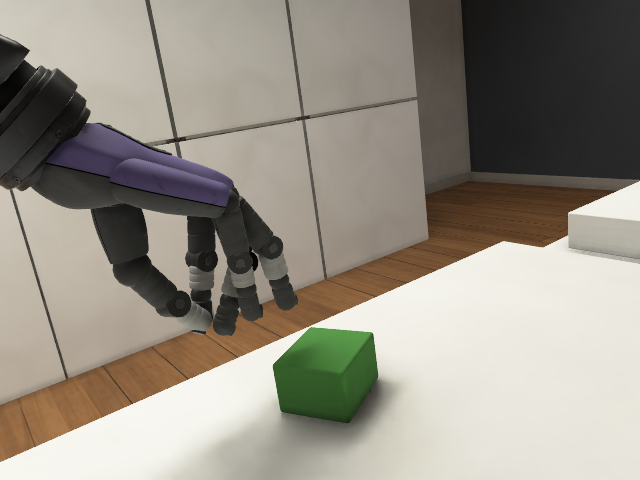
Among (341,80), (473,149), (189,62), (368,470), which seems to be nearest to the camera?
(368,470)

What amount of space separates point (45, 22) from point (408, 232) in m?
2.378

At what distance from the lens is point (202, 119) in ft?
8.569

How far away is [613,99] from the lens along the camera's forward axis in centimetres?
419.7

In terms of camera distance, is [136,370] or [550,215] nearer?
[136,370]

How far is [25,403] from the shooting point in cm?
224.7

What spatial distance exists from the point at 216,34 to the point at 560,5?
315.1 cm

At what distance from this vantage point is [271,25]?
276.0 cm

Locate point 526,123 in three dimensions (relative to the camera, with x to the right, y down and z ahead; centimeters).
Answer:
(188.8, -106.5, 485.3)

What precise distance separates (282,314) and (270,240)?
2494 mm

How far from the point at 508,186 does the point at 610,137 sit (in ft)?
3.108

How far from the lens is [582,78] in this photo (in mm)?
4345

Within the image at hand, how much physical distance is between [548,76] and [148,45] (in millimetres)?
3532

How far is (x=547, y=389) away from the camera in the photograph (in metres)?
0.335

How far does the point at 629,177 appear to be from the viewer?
425.8 centimetres

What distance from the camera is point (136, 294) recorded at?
254.2 centimetres

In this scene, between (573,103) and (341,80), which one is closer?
(341,80)

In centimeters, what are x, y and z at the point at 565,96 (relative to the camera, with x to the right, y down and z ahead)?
(208.0, -121.6, 449.8)

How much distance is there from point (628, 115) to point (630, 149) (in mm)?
266

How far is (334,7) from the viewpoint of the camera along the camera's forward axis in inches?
117.11

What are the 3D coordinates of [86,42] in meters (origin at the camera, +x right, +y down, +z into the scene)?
(-0.994, -0.840, 2.259)

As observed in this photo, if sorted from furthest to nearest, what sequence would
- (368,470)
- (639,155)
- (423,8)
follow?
(423,8) > (639,155) > (368,470)

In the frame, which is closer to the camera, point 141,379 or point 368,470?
point 368,470
